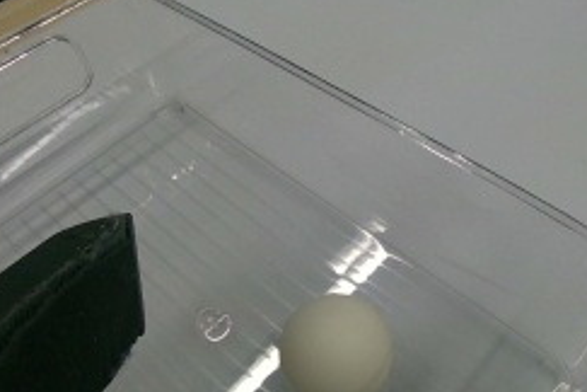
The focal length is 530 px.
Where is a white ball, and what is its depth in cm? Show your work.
Position in the image: (334, 339)
Edges: (287, 376), (387, 326)
Size in the image = sqrt((387 - 287)**2 + (376 - 326)**2) = 112 px
Physical size ~ 4.0 cm
Depth = focal length * physical size / size in the image = 530 * 4.0 / 112 = 18.9 cm
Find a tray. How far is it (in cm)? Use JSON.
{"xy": [124, 112], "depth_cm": 31.3}
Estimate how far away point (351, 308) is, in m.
0.195
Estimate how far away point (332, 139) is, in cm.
29.2
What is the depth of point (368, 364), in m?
0.187
